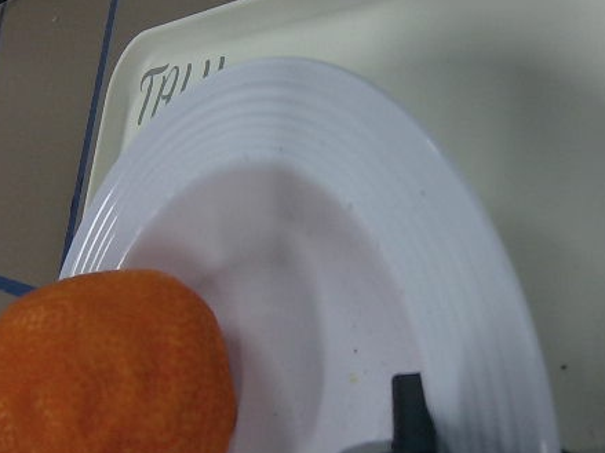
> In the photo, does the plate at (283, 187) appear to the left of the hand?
Yes.
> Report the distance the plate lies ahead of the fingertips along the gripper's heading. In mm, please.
14mm.
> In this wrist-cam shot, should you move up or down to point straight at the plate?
Up.
